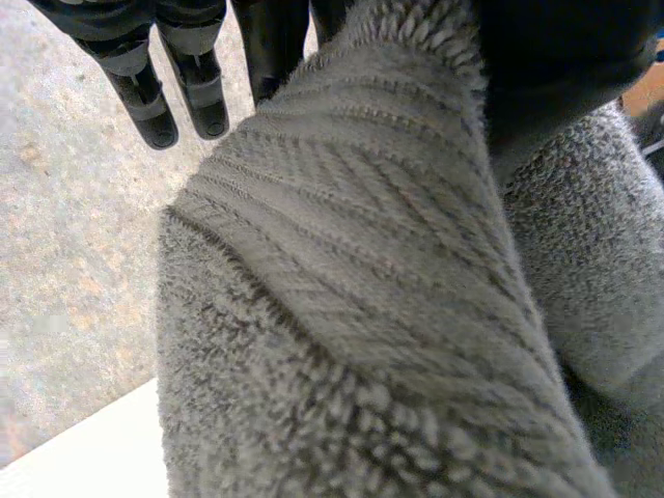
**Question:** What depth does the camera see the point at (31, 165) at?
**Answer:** About 610 mm.

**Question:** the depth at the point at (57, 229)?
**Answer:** The depth is 630 mm.

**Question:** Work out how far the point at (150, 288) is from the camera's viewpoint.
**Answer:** Looks like 698 mm.

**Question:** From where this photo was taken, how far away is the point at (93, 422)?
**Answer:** The camera is 642 mm from the point at (93, 422).

